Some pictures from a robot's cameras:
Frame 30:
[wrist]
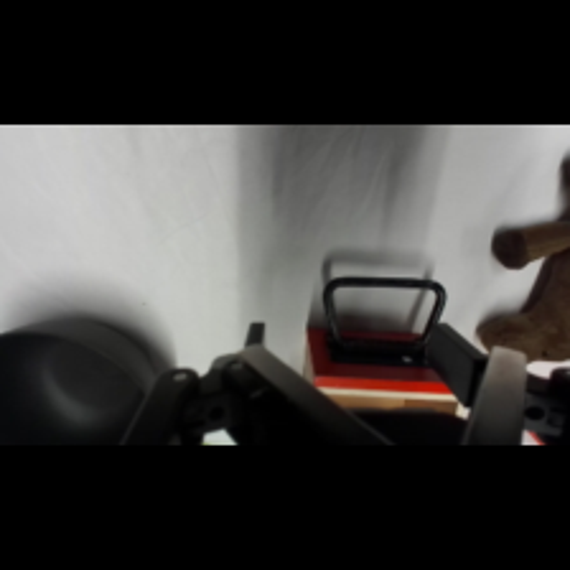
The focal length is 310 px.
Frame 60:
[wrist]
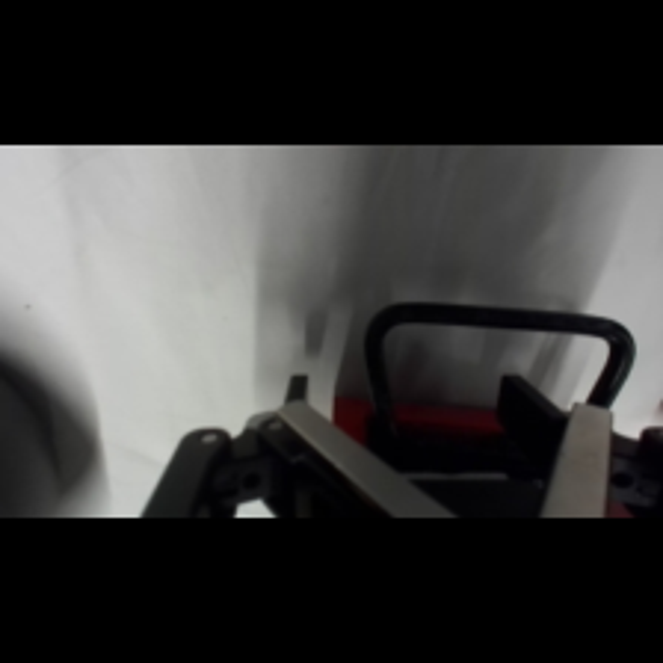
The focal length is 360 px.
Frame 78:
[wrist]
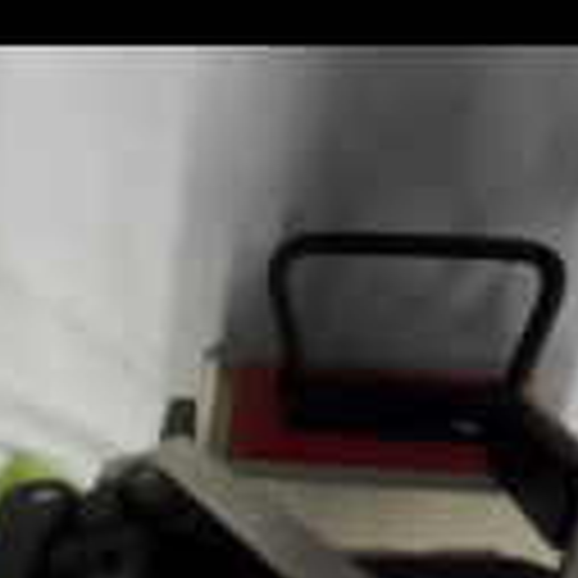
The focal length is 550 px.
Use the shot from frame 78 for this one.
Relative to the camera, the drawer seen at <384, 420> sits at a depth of 19.6cm.
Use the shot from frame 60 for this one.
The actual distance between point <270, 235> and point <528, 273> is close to 11.7cm.
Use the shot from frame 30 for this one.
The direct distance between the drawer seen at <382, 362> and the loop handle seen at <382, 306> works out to 6.8cm.
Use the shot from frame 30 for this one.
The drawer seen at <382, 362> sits 24.9cm from the camera.
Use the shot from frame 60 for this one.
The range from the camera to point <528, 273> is 16.3cm.
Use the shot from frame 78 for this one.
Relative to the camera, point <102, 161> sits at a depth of 22.9cm.
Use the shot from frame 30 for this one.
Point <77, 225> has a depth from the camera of 26.8cm.
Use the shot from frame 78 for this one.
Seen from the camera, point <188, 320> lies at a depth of 24.6cm.
